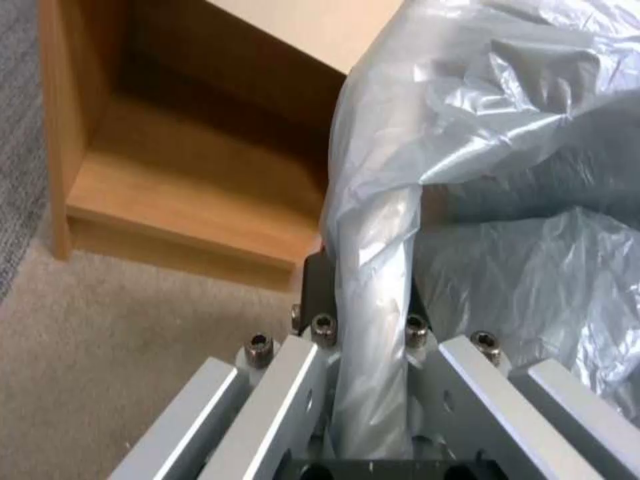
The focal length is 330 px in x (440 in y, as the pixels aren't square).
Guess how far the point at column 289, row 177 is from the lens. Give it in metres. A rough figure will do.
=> About 0.55m from the camera.
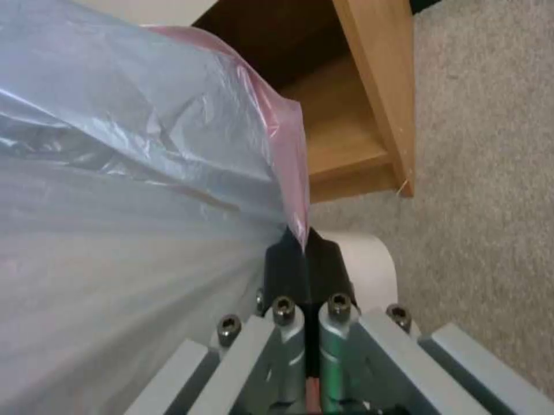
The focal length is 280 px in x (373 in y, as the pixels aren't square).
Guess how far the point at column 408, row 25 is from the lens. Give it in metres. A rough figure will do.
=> About 0.49m from the camera.
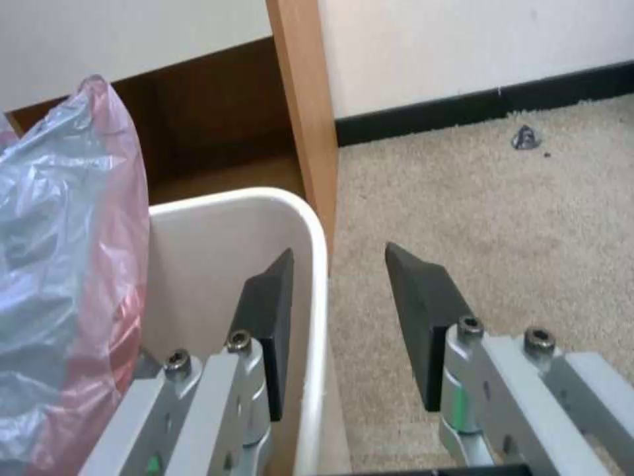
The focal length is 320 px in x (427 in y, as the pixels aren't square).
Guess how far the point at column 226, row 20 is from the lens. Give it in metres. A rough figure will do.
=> About 0.36m from the camera.
